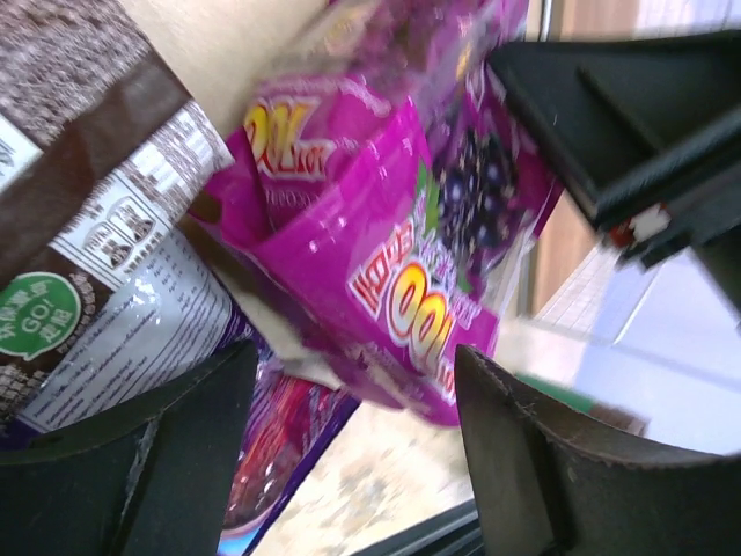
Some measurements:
[request] Viewing the camera frame correctly, on which side of the gripper is the brown packet at <109, 147>, left or right?
(1) left (2) right
[reply] (1)
[request] Which thirds line would the brown packet at <109, 147> have to cross the centre of the frame to reach: left or right?
(1) left (2) right
[reply] (2)
